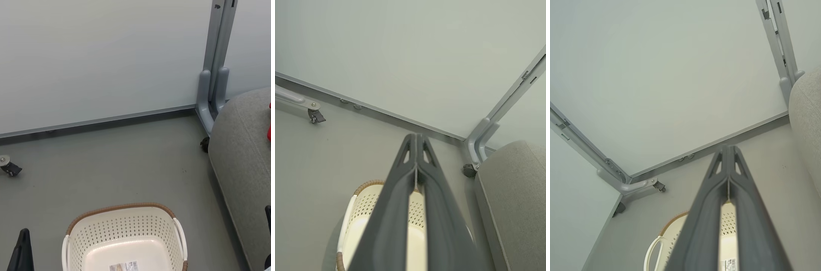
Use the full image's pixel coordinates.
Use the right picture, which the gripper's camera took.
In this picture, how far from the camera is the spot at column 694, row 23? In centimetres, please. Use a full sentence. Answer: Along the camera's viewing axis, the spot at column 694, row 23 is 66.8 cm out.
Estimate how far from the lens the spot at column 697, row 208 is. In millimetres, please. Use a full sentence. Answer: The camera sees the spot at column 697, row 208 at a depth of 67 mm.
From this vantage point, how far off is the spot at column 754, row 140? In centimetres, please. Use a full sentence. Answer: The spot at column 754, row 140 has a depth from the camera of 87.4 cm.
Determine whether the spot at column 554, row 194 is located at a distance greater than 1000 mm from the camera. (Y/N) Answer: N
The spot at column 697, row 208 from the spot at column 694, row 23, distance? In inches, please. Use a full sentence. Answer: Between the spot at column 697, row 208 and the spot at column 694, row 23, the distance is 29.1 in.
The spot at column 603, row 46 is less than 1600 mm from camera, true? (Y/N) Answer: Y
